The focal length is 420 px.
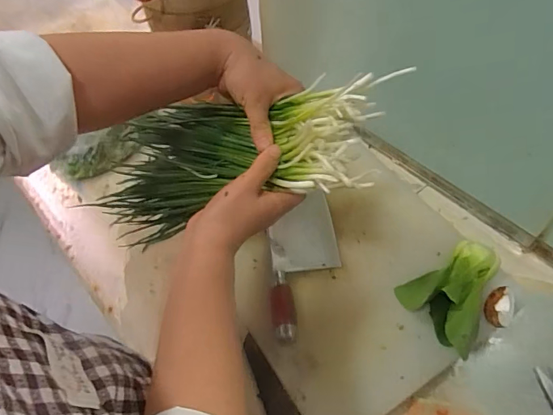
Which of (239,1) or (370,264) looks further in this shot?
(239,1)

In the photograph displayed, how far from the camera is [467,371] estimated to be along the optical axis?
0.538 metres

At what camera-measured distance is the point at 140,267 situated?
2.148 ft

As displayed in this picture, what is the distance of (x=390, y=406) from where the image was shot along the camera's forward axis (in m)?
0.482

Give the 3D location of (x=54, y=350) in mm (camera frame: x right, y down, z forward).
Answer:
(-147, 95, 277)

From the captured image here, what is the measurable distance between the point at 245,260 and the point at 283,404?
0.665 ft

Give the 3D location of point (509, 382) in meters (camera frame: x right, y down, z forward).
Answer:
(0.295, 0.222, 0.528)

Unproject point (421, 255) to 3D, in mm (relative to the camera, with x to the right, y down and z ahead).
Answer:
(209, 69, 604)

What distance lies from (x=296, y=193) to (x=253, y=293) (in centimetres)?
23.4

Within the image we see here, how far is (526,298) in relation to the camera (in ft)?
1.939

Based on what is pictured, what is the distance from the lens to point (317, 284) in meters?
0.585

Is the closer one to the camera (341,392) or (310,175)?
(310,175)

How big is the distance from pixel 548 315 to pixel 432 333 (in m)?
0.182

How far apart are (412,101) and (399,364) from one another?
1.590ft

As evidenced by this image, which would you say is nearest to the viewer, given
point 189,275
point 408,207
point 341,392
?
point 189,275

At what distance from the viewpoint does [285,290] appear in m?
0.555

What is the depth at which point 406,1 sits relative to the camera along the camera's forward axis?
1009mm

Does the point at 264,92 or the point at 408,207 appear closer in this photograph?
the point at 264,92

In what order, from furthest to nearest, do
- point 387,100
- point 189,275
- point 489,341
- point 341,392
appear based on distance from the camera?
point 387,100 > point 489,341 > point 341,392 > point 189,275

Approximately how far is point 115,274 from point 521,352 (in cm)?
59.2

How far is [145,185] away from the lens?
50.0 cm

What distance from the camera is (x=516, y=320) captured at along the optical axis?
1.879 ft

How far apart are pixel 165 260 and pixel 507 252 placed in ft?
1.710
